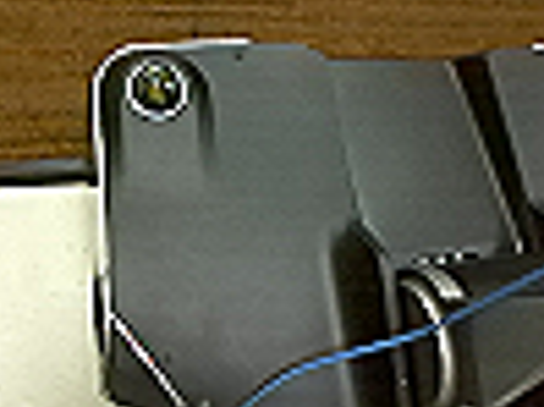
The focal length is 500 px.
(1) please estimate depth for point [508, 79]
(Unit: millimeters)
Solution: The depth is 561 mm.
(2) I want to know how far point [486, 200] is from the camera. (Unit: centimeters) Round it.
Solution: Roughly 54 cm from the viewpoint.
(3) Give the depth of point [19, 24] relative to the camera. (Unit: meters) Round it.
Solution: Its depth is about 0.71 m.
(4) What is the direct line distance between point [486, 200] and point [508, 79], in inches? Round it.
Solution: Roughly 6 in in a straight line.
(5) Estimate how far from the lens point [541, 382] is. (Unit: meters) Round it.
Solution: Depth: 0.31 m.
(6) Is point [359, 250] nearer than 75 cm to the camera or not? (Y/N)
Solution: Y
